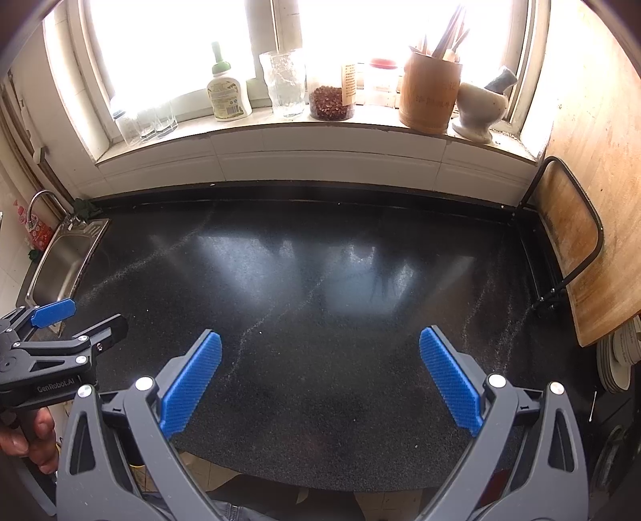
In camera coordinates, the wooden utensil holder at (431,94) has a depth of 28.0cm.
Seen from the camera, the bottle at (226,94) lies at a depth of 35.0cm.
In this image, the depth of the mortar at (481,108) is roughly 27.6cm.
